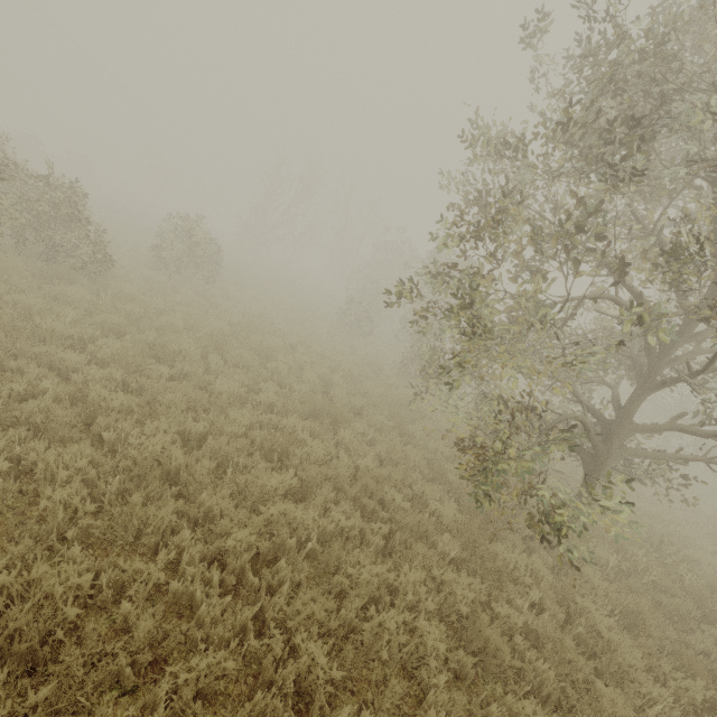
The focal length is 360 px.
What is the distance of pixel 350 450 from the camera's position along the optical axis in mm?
7781

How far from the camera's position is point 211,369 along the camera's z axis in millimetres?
8859

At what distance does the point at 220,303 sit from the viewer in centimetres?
1381

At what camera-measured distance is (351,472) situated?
6660 millimetres

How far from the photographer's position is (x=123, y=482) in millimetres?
4828

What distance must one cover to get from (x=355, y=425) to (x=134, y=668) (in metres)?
5.96

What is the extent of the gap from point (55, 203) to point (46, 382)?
24.5ft

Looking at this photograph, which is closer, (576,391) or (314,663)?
(314,663)

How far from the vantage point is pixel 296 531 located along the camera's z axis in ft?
15.8

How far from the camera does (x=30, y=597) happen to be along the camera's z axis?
9.52ft

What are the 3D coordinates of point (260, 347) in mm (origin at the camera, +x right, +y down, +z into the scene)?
(-2954, -321, 10805)

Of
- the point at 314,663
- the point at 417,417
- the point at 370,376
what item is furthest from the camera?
the point at 370,376

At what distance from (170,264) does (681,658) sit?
17841 mm

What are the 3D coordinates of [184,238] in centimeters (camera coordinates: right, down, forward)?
(-752, -520, 1548)

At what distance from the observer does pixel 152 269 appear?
14.9 meters

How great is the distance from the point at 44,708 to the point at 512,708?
4.35 m

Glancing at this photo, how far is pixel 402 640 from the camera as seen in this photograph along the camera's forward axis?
12.8ft

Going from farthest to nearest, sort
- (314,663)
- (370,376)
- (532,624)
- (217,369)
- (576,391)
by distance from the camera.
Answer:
(370,376), (217,369), (576,391), (532,624), (314,663)

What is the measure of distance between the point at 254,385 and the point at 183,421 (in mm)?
2807

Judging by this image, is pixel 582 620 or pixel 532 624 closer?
pixel 532 624

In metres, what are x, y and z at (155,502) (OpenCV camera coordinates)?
(-2.33, 1.65, 4.11)

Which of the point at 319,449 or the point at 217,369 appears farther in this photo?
the point at 217,369

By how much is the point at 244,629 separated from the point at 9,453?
3.38 metres
